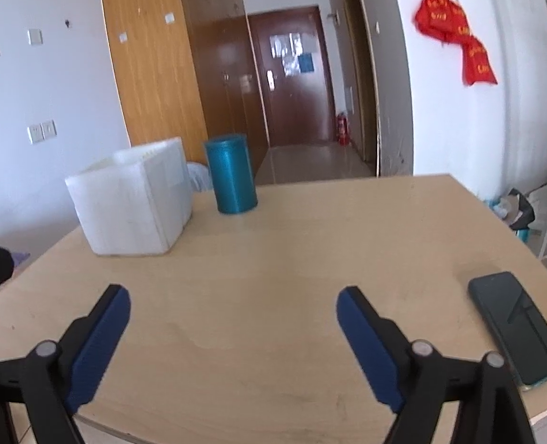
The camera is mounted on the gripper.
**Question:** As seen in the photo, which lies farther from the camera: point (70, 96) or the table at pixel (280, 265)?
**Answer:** Point (70, 96)

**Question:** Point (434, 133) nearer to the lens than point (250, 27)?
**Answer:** Yep

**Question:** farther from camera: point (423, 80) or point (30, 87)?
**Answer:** Point (423, 80)

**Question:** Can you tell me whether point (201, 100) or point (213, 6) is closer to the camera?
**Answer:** Point (201, 100)

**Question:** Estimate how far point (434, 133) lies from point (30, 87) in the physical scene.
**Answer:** 2.22 meters

